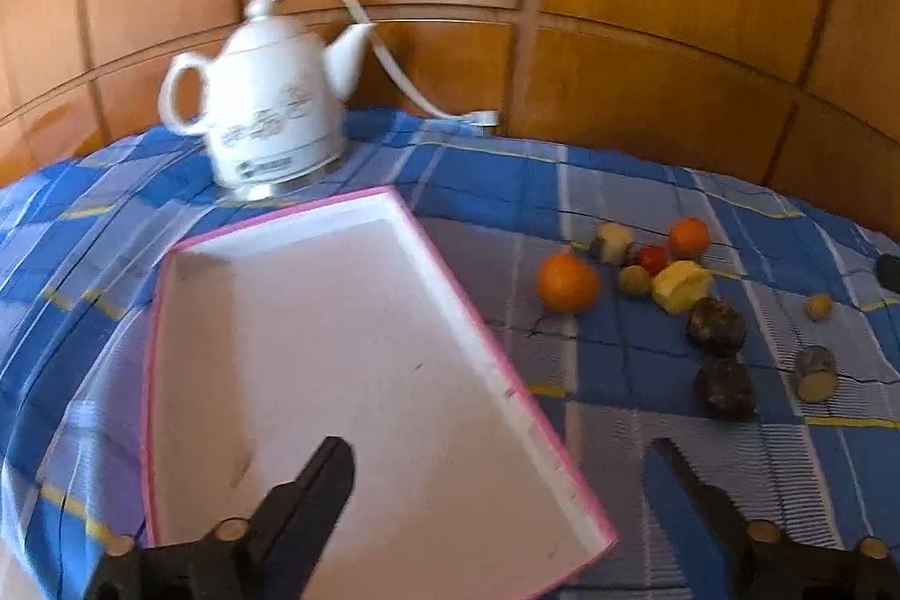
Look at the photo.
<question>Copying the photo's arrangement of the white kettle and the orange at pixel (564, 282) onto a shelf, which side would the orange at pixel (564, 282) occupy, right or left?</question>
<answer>right</answer>
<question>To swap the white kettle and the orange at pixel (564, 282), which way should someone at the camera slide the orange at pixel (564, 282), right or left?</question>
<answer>left</answer>
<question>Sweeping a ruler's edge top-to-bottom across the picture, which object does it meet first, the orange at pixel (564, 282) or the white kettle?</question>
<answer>the white kettle</answer>
